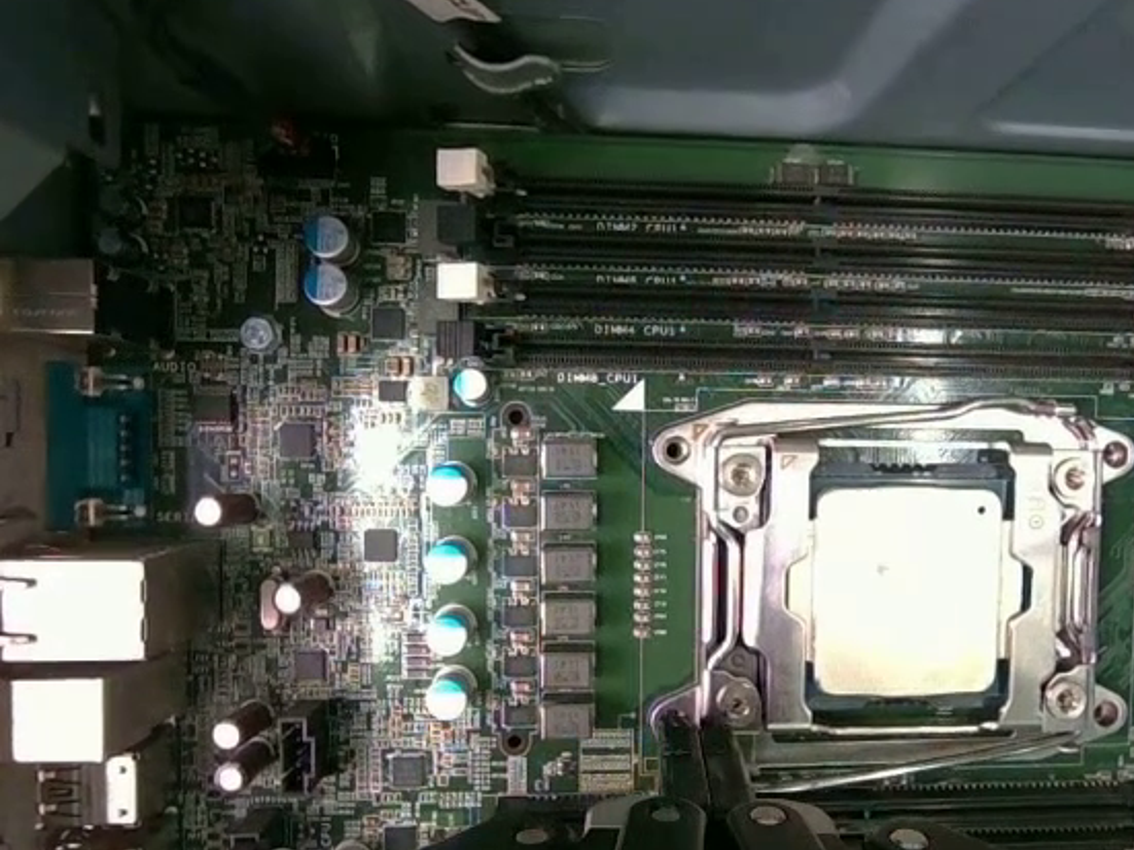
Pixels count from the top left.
### Before I pick it up, is the cpu wider than 5 centimetres? Return JSON.
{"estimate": false}

### Tell me the distance between the camera and the motherboard. (Unit: cm) Return JSON.
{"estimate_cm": 16.3}

### I'd like to know the distance between the motherboard located at (268,381) and the cpu located at (908,585). (Unit: cm) Return JSON.
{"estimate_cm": 13.6}

